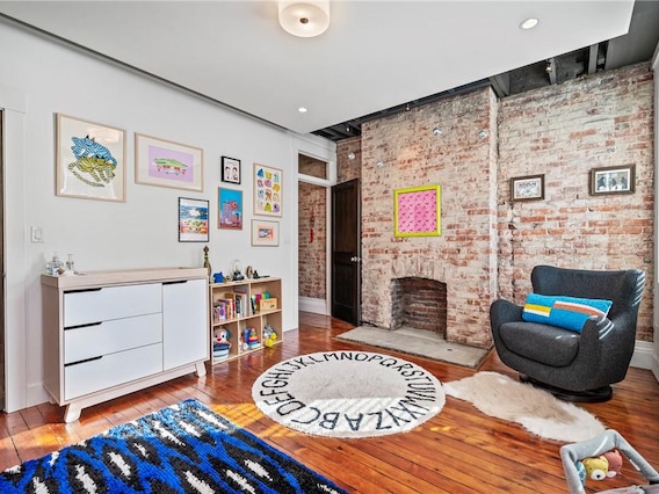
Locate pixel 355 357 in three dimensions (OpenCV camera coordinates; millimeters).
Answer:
(277, 1163, 3464)

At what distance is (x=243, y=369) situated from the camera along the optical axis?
3225 mm

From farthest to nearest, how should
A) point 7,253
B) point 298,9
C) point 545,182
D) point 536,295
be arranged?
1. point 545,182
2. point 536,295
3. point 7,253
4. point 298,9

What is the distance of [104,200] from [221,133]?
1.44 m

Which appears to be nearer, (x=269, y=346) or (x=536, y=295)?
(x=536, y=295)

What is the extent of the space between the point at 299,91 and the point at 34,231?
2496 millimetres

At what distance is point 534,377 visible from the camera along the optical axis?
2.58 meters

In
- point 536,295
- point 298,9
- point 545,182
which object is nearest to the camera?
point 298,9

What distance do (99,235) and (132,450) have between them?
1.74 m

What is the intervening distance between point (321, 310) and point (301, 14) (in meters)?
4.56

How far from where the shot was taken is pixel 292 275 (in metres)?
4.74

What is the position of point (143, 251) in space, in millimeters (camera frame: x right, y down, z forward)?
(-1719, 37, 3110)

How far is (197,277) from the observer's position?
306 centimetres

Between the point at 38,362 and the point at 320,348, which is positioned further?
the point at 320,348

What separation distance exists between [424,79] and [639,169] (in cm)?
227

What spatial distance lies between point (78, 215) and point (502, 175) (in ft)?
14.2

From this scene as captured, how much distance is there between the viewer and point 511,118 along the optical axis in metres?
3.85

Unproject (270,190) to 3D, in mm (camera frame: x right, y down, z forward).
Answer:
(-763, -738, 4356)

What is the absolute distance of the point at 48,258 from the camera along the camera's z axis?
2.59 meters

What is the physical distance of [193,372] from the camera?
313 cm

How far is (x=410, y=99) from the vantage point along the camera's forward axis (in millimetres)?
3434

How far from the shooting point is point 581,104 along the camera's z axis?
3395 millimetres

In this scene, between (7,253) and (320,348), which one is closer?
(7,253)
